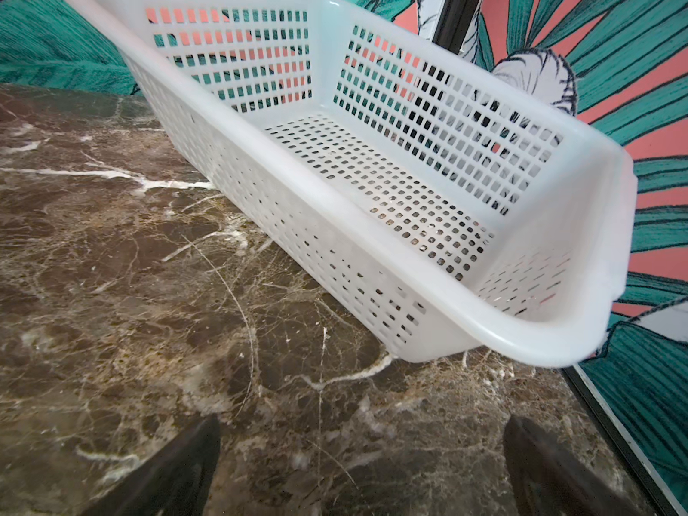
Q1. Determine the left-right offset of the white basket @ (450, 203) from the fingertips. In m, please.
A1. 0.097 m right.

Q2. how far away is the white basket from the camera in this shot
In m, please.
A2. Approximately 0.315 m.

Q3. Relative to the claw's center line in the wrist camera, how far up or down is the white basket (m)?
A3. 0.004 m up.

